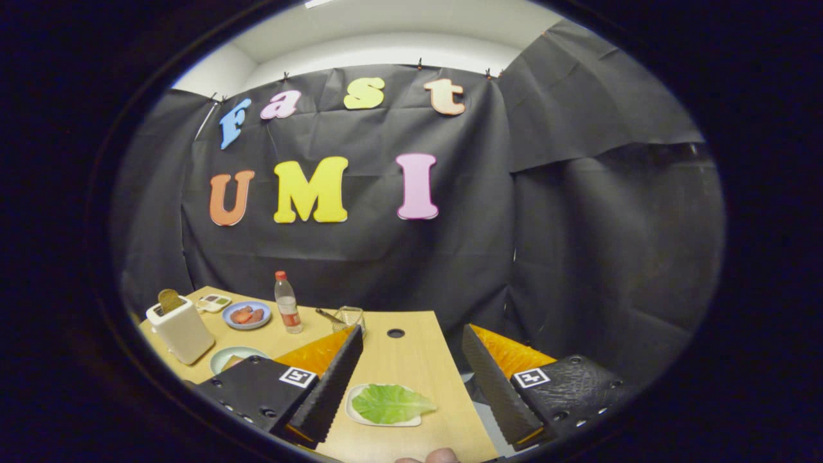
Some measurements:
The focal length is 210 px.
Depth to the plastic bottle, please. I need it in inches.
19.3 inches.
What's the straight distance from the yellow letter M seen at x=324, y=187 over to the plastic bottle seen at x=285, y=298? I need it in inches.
21.5 inches.
